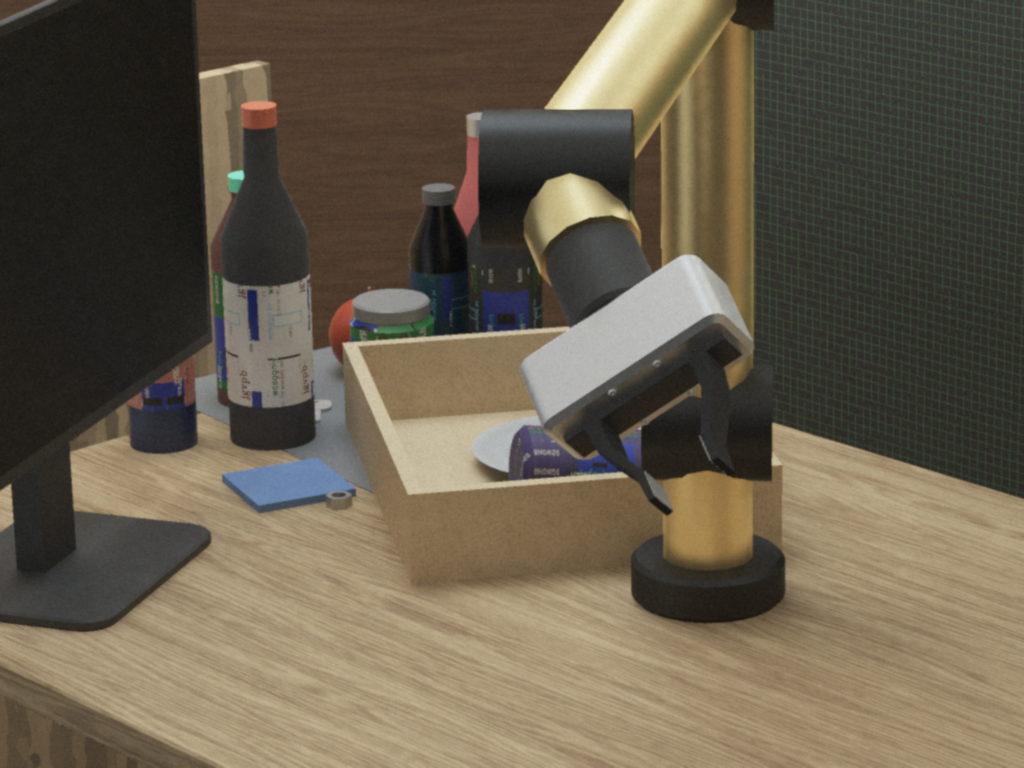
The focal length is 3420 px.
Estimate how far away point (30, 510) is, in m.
2.686
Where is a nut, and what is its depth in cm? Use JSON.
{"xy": [338, 500], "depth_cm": 284.7}
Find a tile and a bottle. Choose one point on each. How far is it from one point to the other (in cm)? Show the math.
Tile: pixel (286, 485), depth ≈ 288.7 cm
Bottle: pixel (267, 300), depth ≈ 295.0 cm
Offset across the image ≈ 15.9 cm
Depth offset = 295.0 - 288.7 = 6.3 cm
Total distance = √(offset across the image² + depth offset²) = √(15.9² + 6.3²) = 17.1 cm
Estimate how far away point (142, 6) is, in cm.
275.3
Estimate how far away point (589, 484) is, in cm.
268.7
